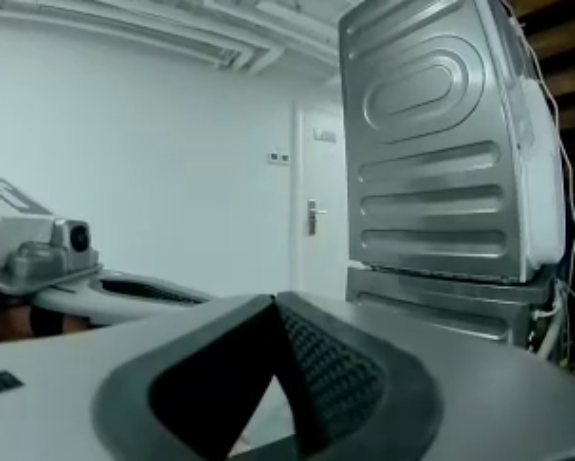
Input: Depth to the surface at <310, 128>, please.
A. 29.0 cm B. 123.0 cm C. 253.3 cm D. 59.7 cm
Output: C
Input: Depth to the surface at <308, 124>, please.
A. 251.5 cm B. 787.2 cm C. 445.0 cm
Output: A
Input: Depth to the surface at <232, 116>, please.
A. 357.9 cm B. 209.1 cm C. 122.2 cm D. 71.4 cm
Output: B
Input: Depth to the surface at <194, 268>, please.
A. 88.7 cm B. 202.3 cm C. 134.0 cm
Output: B
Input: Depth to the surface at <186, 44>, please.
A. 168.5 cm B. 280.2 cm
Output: A
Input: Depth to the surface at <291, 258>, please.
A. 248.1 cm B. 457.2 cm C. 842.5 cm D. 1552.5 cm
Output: A
